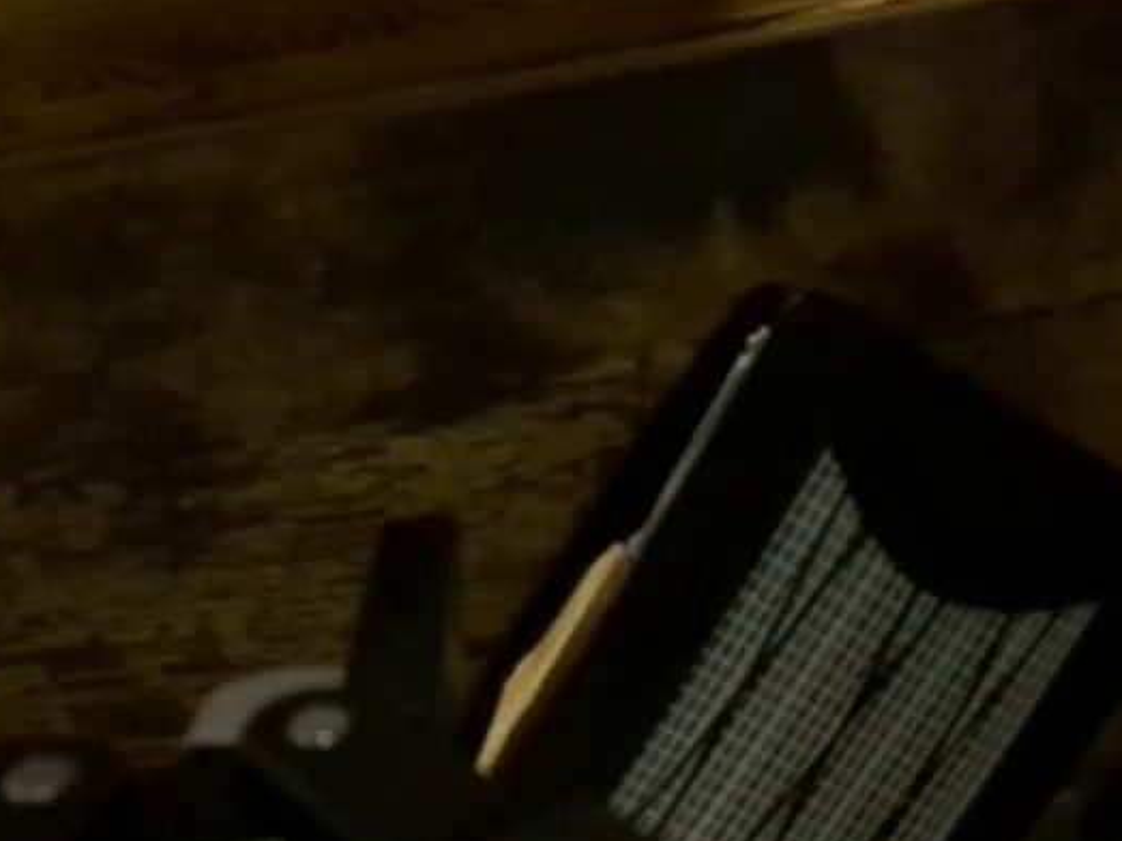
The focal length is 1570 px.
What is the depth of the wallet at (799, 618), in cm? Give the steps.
Real size ≈ 8.9 cm
Edge pixels: (596, 498), (1062, 775)
Size in the image = √((1062 - 596)² + (775 - 498)²) = 542 px
Distance from the camera = focal length · real size / size in the image = 1570 · 8.9 / 542 = 25.8 cm
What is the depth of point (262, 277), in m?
0.24
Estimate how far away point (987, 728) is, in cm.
25.1
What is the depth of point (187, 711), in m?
0.26
